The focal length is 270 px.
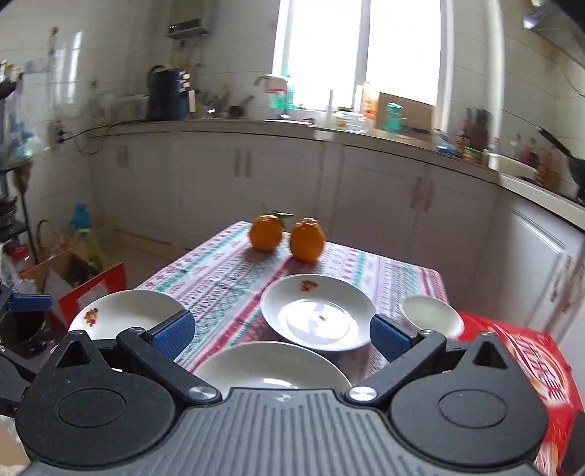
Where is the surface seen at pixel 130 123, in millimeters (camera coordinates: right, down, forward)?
(-906, -759, 1306)

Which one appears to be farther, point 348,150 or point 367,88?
point 367,88

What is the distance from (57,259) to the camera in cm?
83.8

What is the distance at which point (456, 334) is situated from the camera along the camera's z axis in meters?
0.333

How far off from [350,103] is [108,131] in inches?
60.99

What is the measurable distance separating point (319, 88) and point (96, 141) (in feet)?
5.043

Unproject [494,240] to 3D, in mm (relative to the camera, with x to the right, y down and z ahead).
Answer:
(937, -51, 941)

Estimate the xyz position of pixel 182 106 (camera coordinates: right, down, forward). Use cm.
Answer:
(-56.3, -80.6, 129.3)

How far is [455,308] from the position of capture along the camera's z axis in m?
1.197

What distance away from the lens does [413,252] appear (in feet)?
3.839

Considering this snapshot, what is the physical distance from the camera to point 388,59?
1305mm

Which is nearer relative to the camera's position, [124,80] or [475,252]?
[475,252]

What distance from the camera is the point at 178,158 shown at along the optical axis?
1.326 m

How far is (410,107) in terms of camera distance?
1.286m

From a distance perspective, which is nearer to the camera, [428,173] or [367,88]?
[428,173]

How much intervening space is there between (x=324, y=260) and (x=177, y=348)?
51.7 centimetres

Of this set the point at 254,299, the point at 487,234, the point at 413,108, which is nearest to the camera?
the point at 254,299

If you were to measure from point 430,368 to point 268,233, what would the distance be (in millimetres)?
530

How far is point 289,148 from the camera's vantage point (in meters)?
1.153

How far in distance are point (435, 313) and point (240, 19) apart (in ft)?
6.445

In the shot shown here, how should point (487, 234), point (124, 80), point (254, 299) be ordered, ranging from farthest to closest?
point (124, 80), point (487, 234), point (254, 299)

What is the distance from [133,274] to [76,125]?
1.104 metres

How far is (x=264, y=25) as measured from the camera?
131.2 cm
